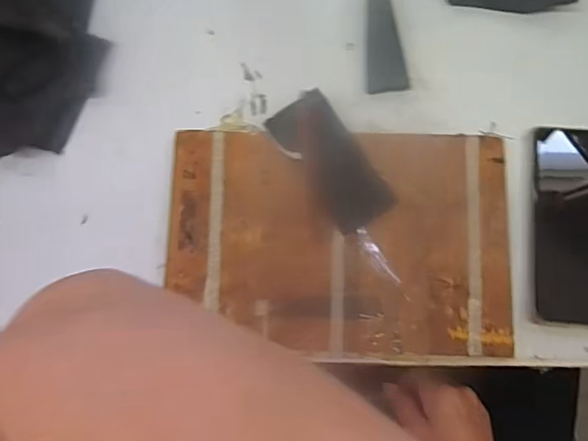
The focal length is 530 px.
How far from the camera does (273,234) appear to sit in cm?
42.6

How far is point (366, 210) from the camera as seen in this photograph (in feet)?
1.386

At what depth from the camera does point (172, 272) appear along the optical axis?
42.3 cm

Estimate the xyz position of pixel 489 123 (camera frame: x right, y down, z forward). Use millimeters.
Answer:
(162, -81, 437)

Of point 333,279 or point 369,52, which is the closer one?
point 333,279

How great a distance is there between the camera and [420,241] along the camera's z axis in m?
0.420

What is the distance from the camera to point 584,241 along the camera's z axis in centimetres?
41.8

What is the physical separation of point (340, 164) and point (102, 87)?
0.745 ft

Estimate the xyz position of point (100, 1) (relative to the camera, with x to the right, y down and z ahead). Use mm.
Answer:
(-179, -203, 488)

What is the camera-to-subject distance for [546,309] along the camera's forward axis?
0.413 metres

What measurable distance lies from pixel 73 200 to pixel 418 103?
1.014 feet

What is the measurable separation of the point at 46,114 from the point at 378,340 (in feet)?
1.118

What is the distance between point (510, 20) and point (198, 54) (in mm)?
280

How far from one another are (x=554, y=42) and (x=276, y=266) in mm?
309

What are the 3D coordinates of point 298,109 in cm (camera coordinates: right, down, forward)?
(0.4, -9.2, 43.8)

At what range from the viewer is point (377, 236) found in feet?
1.376

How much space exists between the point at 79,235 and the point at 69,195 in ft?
0.120

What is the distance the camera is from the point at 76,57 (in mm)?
468

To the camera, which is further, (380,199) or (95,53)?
(95,53)

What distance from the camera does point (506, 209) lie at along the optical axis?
425 mm
